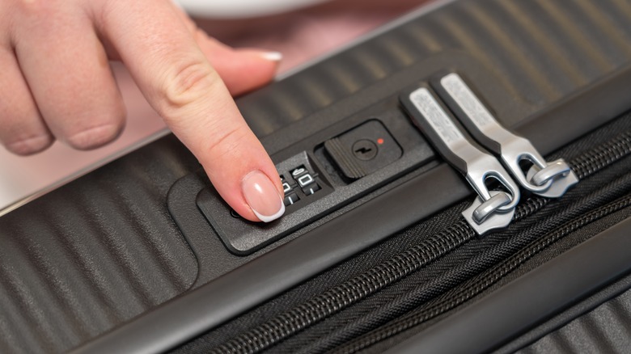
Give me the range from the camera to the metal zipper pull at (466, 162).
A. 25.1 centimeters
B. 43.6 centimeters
A

